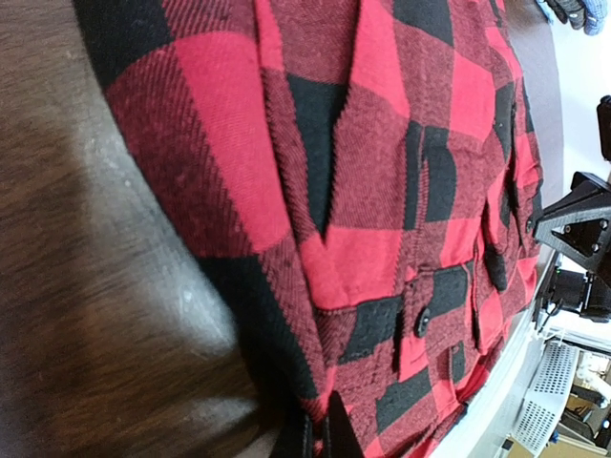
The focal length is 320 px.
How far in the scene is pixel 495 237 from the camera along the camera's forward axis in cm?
15.9

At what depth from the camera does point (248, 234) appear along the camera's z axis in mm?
61

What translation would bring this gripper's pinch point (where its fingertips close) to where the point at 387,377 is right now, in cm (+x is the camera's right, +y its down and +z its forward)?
(2.6, -0.1, 1.7)

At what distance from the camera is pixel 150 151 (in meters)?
0.05

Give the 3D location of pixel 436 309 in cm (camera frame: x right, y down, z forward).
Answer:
(5.0, 2.9, 12.2)

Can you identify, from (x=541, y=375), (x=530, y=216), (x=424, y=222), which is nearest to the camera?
(x=424, y=222)

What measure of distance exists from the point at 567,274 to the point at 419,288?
492 millimetres

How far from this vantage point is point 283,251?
6.6 centimetres

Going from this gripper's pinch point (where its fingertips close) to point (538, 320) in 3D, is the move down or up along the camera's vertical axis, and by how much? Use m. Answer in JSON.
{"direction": "down", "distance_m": 0.076}

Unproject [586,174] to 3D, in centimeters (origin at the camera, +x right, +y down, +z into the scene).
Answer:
(24.7, -5.8, 21.5)

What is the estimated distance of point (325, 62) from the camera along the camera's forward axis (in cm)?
7.1

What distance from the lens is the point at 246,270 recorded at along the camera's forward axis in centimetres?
6.4

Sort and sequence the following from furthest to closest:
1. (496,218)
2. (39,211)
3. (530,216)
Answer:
(530,216) → (496,218) → (39,211)

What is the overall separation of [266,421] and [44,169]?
9.1 centimetres

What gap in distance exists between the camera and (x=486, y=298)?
0.590 feet

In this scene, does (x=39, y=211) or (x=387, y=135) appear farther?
(x=387, y=135)

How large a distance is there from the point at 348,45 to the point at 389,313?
7.9 cm

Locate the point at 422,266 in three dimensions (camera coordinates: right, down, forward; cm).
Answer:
(3.9, 1.0, 11.1)

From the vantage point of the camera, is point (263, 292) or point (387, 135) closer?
point (263, 292)

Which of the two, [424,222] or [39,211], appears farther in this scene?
[424,222]

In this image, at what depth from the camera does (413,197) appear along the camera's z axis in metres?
0.10

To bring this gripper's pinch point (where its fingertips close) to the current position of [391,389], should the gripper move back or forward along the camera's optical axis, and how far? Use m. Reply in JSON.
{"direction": "forward", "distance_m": 0.023}

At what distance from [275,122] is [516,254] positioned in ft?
0.64

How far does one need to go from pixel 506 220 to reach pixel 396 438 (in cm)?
14.0

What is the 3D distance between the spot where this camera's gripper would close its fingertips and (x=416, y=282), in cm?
5.3

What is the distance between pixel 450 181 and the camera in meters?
0.11
